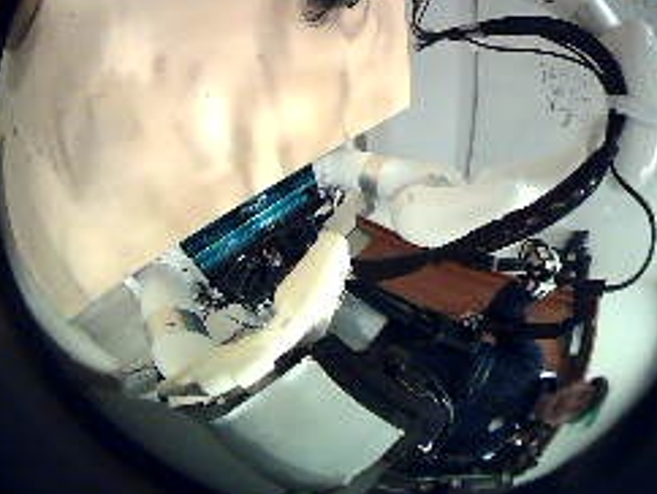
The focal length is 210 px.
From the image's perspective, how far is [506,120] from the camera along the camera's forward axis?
2.021ft

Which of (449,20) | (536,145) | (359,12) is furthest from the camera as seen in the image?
(536,145)

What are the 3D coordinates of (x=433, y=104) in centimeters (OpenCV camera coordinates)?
(57.3, -72.8, 83.0)

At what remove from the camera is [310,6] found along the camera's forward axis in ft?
0.613

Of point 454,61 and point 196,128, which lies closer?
point 196,128

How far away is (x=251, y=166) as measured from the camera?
32.2 cm

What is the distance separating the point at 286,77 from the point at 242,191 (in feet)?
0.684

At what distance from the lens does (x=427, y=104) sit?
85.2 cm

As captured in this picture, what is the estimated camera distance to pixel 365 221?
191.9cm

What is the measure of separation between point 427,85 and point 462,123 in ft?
0.966

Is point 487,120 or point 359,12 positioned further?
point 487,120

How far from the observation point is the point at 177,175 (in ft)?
0.834

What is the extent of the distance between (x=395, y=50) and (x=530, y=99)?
0.720 meters

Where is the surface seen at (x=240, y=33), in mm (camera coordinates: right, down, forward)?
(-148, -272, 174)

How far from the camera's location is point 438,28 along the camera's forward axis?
0.482 m

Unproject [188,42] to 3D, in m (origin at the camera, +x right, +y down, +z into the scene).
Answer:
(-0.203, -0.222, 0.147)

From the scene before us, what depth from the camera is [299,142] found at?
35.5cm

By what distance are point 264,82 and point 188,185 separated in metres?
0.198

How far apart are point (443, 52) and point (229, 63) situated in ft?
3.376

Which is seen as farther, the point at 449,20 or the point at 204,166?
the point at 449,20

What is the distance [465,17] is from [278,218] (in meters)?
1.130

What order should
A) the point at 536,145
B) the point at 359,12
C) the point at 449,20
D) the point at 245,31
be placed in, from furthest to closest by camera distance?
the point at 536,145 > the point at 449,20 > the point at 359,12 > the point at 245,31

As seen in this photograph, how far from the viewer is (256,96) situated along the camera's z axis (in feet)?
0.829
